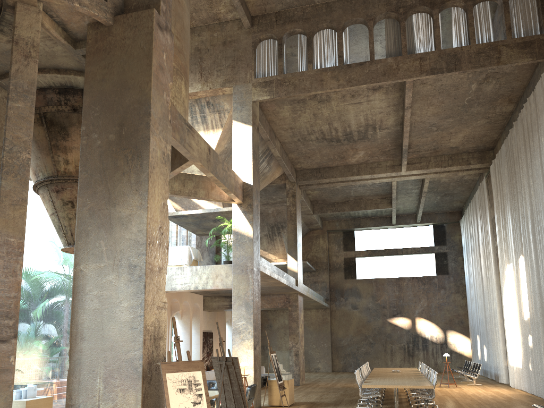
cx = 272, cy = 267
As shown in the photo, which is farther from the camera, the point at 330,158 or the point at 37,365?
the point at 37,365

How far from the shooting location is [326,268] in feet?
95.4

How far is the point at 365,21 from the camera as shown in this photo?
13268 mm

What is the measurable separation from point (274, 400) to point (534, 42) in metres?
11.7

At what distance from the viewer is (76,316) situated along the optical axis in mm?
6180

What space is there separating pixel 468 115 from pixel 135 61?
12.9 metres

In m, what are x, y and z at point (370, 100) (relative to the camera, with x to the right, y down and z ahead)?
(3.14, -5.31, 14.90)

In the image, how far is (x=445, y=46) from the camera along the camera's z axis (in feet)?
62.5

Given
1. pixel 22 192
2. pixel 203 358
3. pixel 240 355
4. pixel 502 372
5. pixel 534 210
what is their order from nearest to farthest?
pixel 22 192 < pixel 240 355 < pixel 534 210 < pixel 502 372 < pixel 203 358

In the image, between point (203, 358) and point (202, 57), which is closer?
point (202, 57)

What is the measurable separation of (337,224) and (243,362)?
18.3 meters

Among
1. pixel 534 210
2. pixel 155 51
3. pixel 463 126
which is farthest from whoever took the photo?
pixel 463 126

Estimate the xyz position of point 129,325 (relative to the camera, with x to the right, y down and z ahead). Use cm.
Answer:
(-182, 74, 597)

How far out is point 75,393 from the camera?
19.7ft

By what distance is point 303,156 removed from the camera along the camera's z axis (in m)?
19.3

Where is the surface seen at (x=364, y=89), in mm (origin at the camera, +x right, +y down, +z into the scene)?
(2825, -5413, 14229)

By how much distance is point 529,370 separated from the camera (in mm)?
14900

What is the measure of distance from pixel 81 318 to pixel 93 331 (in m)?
0.25

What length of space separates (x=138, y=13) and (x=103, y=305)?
4.20 m

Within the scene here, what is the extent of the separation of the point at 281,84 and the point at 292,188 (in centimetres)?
743

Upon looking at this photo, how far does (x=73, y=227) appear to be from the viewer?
360 inches

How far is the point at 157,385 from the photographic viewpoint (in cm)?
616

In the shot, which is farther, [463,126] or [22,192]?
[463,126]
